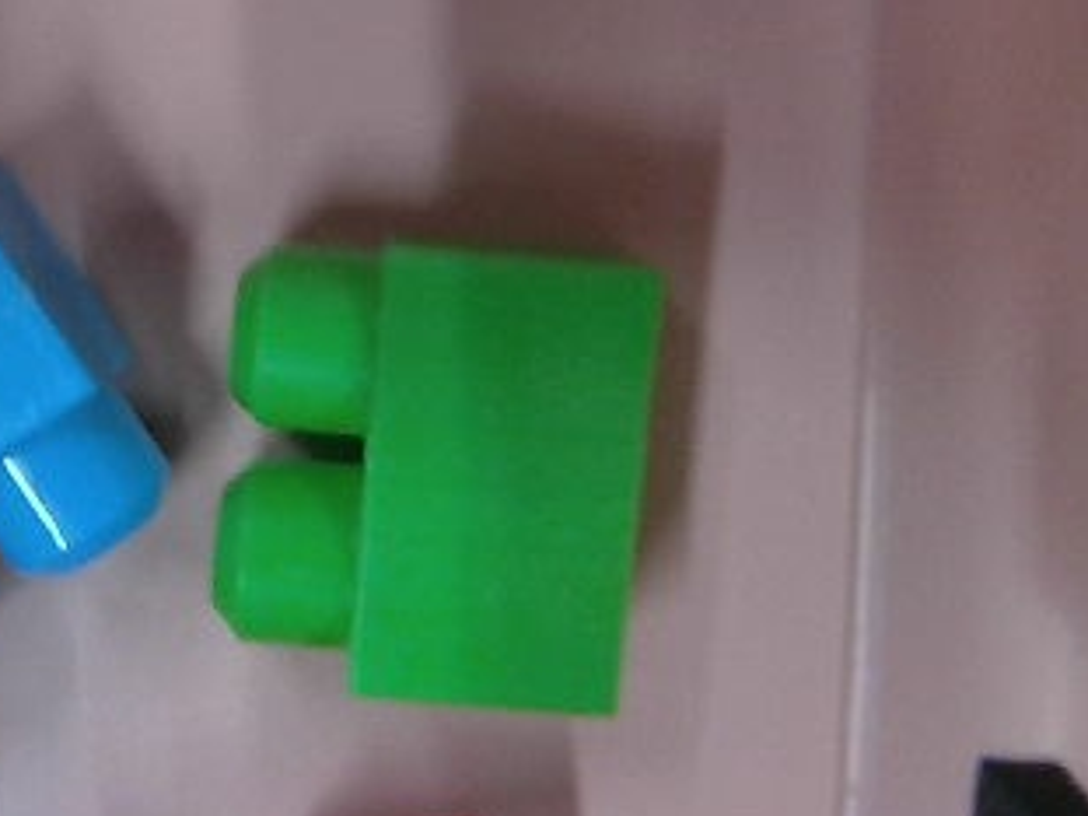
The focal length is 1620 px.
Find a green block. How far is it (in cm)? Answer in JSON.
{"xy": [467, 558], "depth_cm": 22.3}
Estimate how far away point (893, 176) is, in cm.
24.1
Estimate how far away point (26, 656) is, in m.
0.260
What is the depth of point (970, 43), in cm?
21.3
